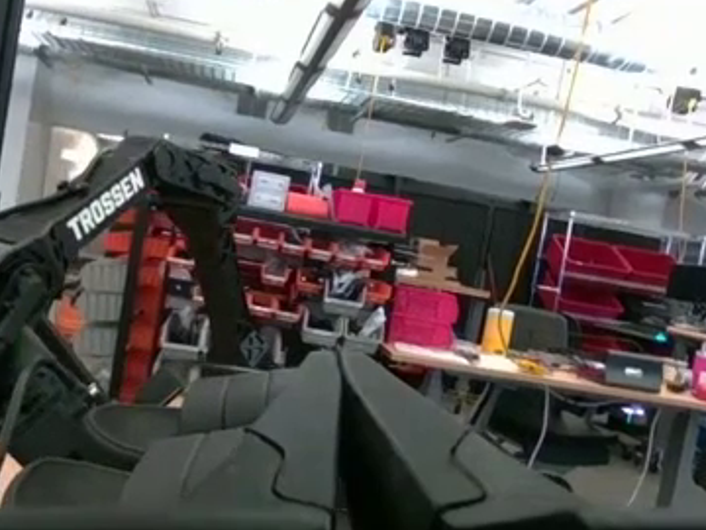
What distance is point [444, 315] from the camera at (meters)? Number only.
2.567
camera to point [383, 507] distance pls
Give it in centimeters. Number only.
7.6
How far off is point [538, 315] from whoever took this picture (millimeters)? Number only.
2923
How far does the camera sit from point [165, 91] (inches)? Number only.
184.4
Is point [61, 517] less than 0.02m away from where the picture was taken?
No.
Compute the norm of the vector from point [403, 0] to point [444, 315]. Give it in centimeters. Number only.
216.4
